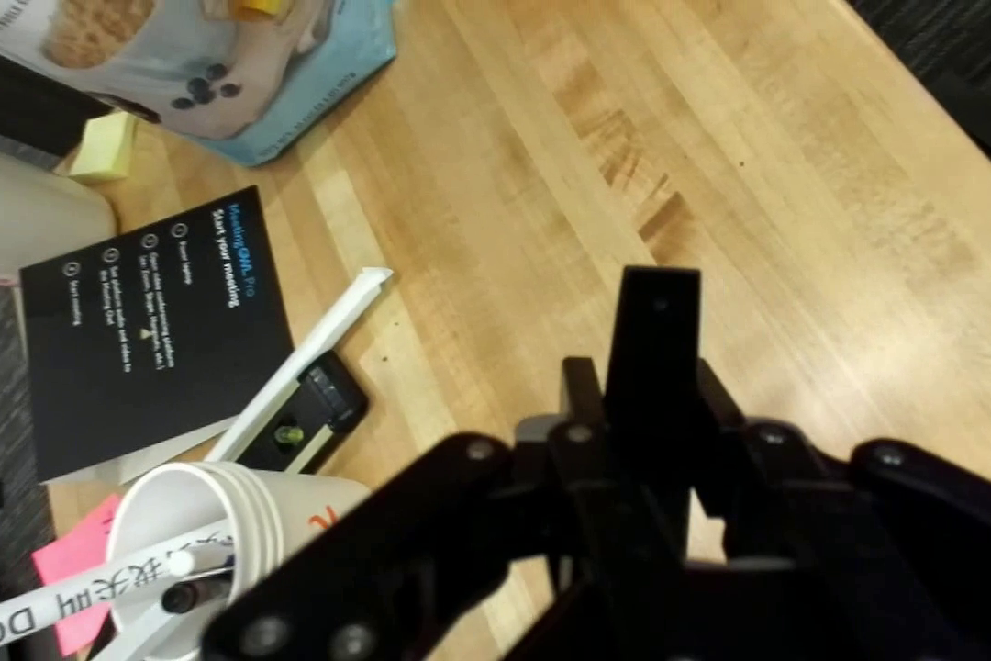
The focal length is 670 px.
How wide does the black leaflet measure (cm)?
17.1
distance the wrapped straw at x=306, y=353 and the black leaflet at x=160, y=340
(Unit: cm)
11.6
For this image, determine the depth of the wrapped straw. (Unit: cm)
39.1
